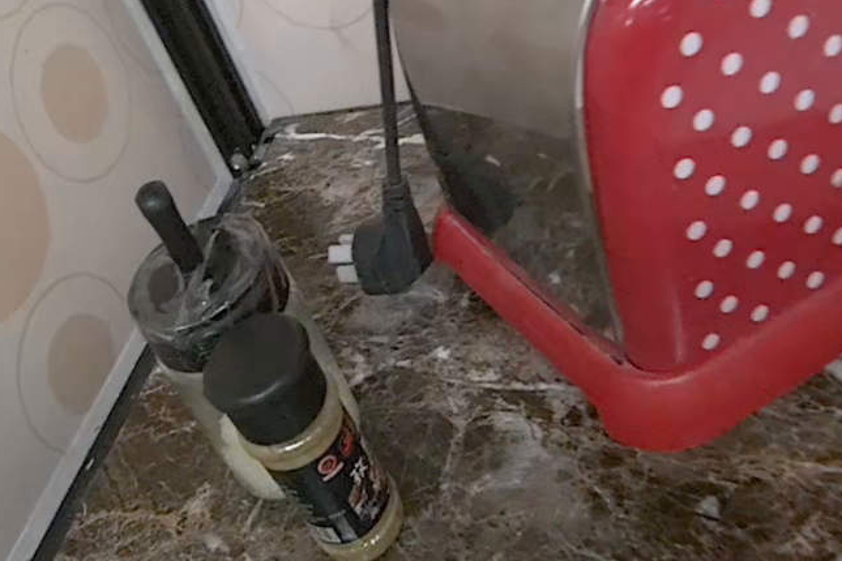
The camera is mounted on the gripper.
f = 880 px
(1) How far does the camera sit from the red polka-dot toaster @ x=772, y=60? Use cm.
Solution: 26.5 cm
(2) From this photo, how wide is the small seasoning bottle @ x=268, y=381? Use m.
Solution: 0.037 m
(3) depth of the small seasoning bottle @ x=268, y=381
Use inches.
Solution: 11.8 in
